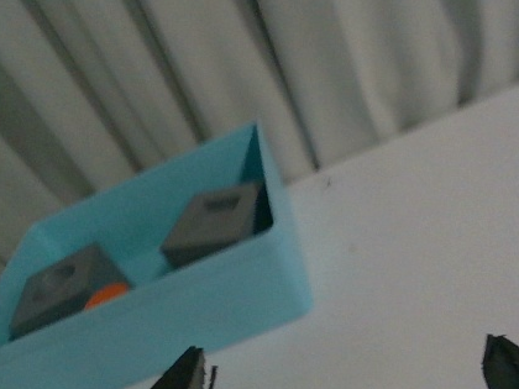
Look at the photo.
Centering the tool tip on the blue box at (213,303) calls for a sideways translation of 0.064 meters to the left.
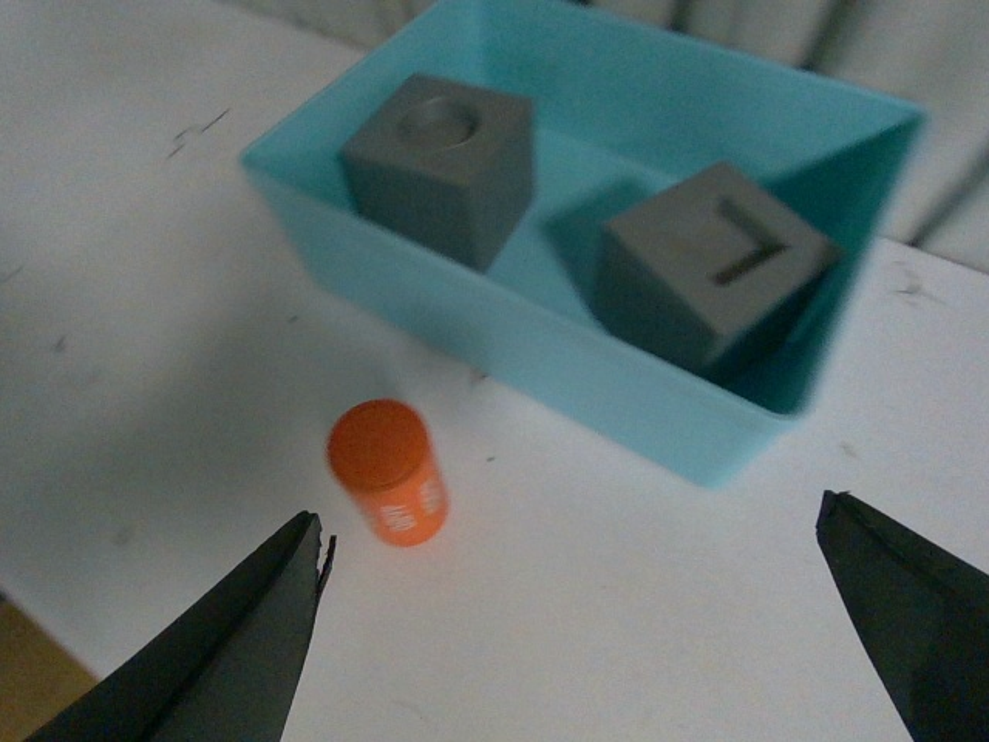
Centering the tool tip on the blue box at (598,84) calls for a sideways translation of 0.066 meters to the right.
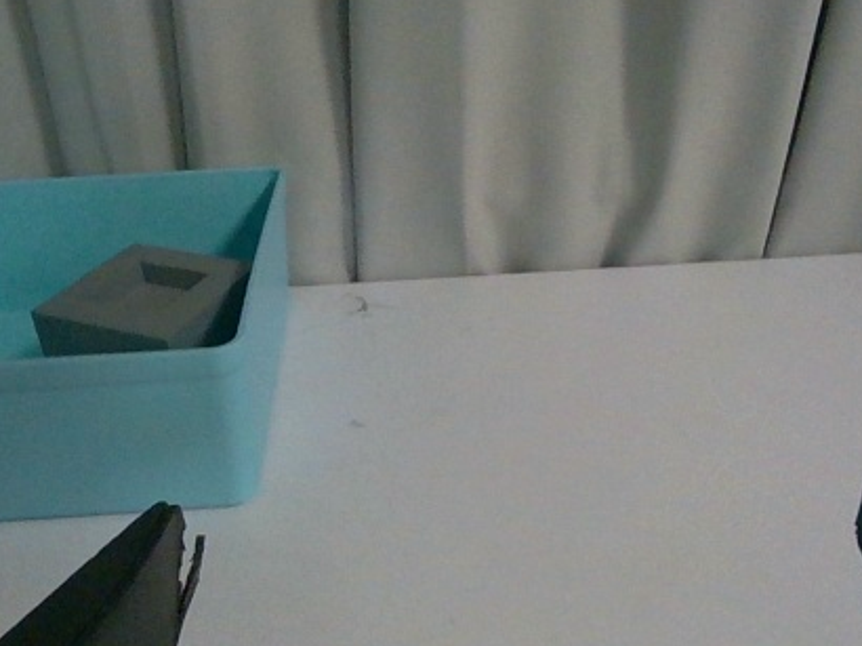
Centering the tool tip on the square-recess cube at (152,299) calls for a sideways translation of 0.159 meters to the left.
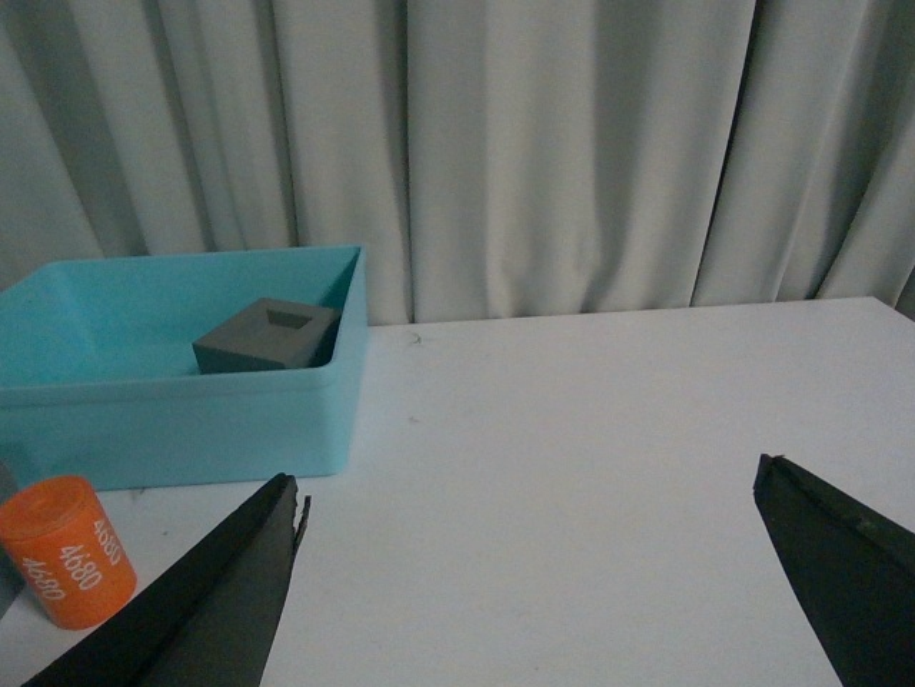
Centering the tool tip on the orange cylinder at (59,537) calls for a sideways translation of 0.222 meters to the left.
